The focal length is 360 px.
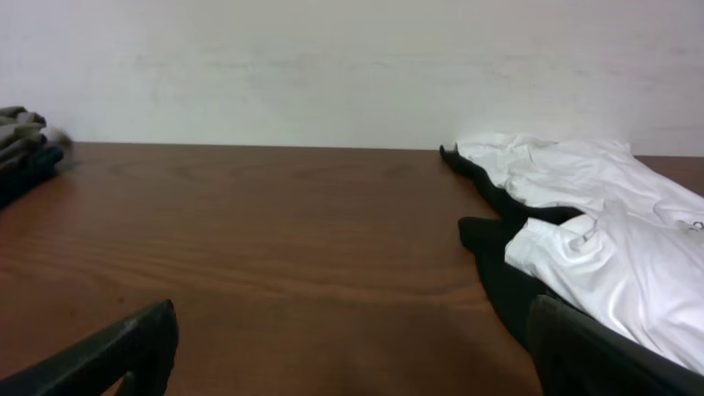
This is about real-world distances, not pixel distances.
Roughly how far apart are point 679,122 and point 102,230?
2.703ft

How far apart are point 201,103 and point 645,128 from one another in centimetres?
71.5

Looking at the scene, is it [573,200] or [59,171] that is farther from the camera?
[59,171]

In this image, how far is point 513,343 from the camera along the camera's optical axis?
28.3 centimetres

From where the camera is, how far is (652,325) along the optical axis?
0.272 meters

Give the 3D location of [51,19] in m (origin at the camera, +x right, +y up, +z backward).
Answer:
(-0.466, 0.277, -0.553)

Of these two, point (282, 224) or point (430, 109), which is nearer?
point (282, 224)

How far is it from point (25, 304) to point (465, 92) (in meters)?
0.591

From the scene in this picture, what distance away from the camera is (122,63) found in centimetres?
57.8

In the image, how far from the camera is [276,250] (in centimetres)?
39.0

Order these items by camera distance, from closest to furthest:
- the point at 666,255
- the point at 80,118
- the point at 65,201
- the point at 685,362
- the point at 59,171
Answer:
1. the point at 685,362
2. the point at 666,255
3. the point at 65,201
4. the point at 59,171
5. the point at 80,118

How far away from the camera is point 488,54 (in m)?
0.520

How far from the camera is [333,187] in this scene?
19.96 inches

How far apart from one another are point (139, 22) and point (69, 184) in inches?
10.50

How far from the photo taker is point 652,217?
0.400 m

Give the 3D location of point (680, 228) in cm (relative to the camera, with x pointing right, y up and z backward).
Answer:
(35.7, -3.4, -38.1)

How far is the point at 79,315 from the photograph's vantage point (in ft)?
1.032

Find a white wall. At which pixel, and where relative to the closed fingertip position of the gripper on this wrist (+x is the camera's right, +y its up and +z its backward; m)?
(330, 65), offset (-0.028, 0.237, -0.454)
